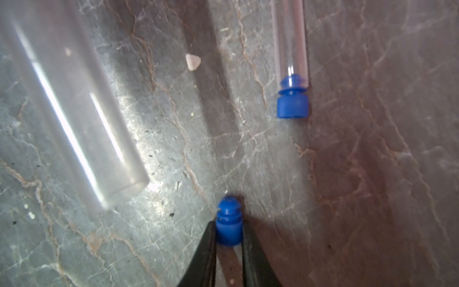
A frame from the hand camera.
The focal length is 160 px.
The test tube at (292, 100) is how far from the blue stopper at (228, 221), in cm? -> 6.8 centimetres
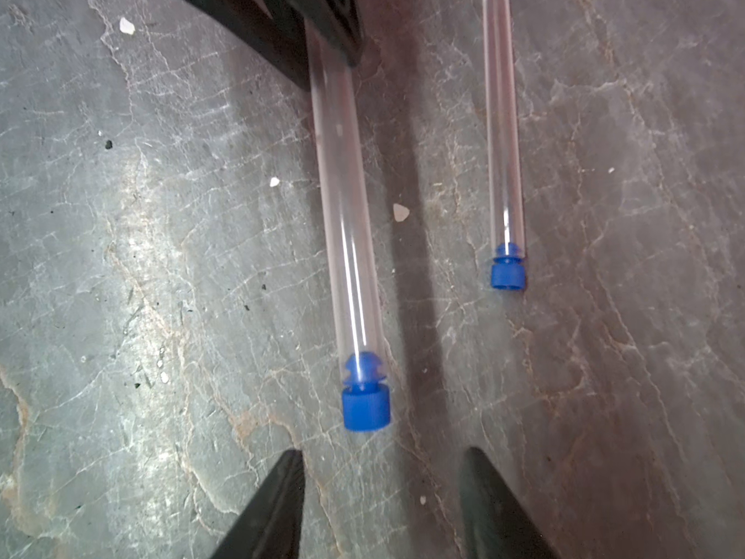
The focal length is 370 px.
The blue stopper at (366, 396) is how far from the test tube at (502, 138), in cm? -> 14.7 centimetres
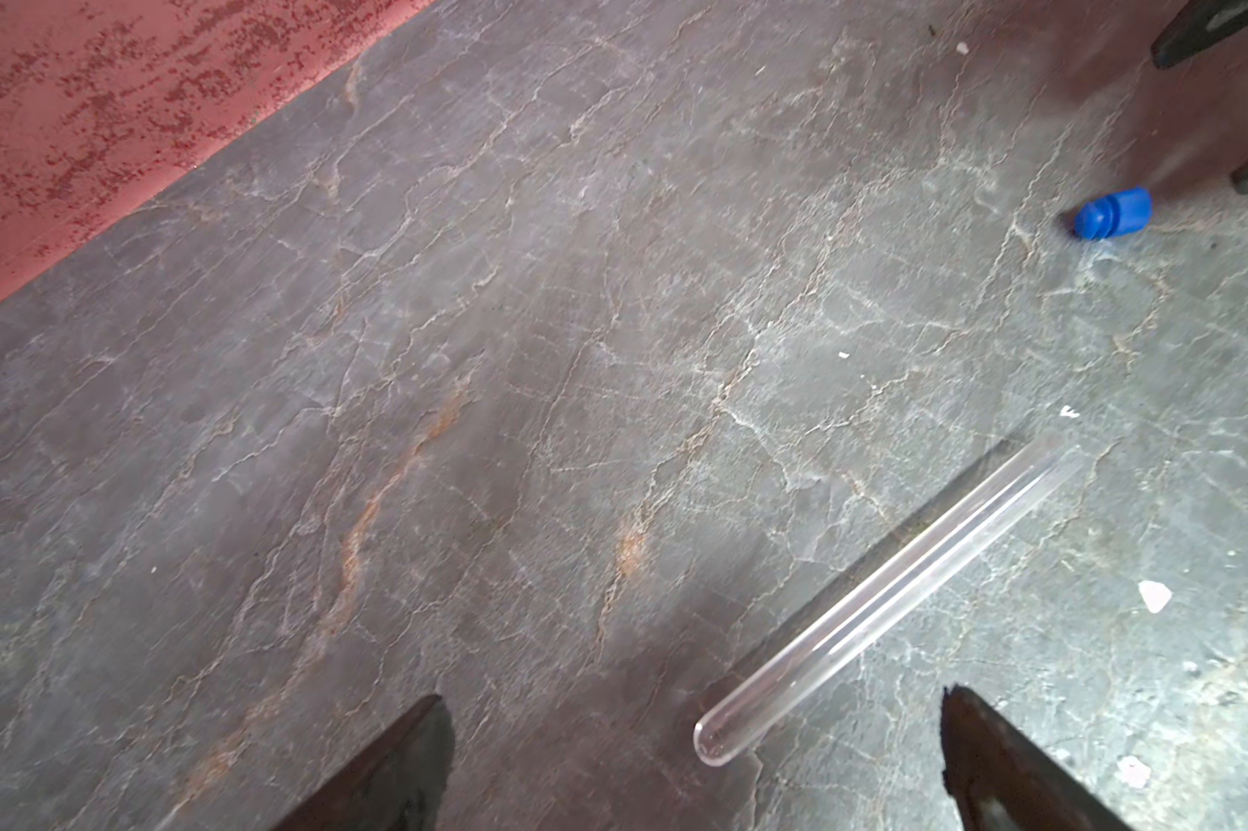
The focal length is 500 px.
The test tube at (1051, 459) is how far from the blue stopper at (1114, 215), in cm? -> 9.5 centimetres
